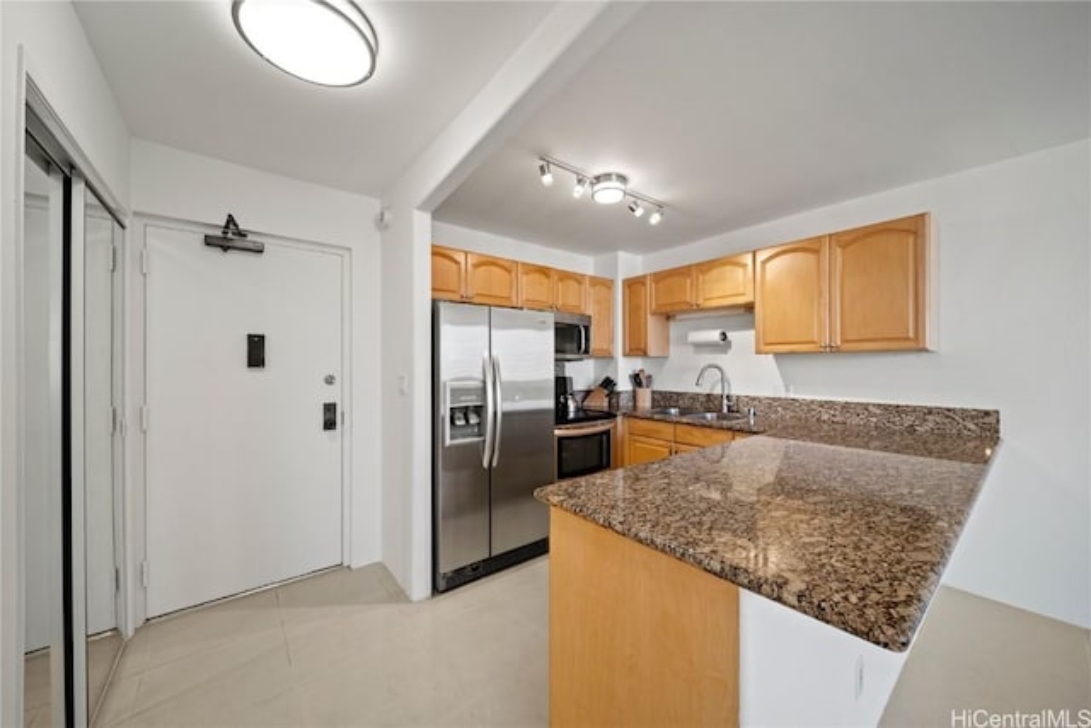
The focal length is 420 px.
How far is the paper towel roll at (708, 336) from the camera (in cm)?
339.8
